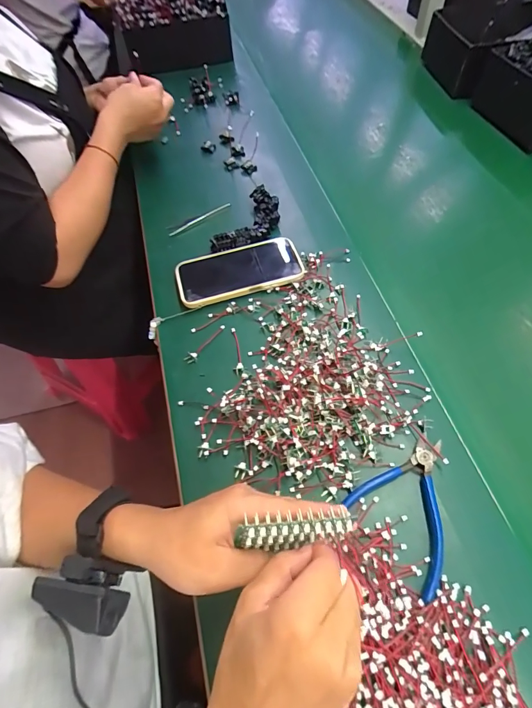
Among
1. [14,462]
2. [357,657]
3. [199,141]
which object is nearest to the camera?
[357,657]

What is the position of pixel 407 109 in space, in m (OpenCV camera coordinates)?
(0.399, -0.689, 1.071)

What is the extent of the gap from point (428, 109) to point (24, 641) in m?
1.33

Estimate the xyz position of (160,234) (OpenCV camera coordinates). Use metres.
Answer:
(-0.161, -0.182, 0.581)

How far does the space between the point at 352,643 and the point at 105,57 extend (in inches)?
60.47

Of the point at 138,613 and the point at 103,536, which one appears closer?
the point at 103,536

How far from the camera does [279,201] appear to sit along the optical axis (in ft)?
1.93

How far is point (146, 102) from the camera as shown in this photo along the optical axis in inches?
22.75

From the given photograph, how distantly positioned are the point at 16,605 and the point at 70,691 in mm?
91

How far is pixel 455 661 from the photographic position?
301 millimetres

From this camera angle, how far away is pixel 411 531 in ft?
1.17

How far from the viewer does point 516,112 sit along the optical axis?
0.68m

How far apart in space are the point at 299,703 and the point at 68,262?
0.54m

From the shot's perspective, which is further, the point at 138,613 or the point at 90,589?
the point at 138,613

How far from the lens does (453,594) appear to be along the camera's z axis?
1.067 ft

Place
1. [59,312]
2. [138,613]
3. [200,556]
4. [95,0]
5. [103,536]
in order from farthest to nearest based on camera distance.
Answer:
[95,0]
[59,312]
[138,613]
[103,536]
[200,556]

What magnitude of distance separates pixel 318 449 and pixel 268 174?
491 millimetres

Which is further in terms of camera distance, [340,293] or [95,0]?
[95,0]

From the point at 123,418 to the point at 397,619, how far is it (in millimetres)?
962

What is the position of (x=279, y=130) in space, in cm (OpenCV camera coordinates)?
(2.6, -44.2, 75.3)

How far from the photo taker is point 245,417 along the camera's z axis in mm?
417

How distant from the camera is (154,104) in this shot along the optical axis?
0.58 meters

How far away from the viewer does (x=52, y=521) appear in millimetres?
346
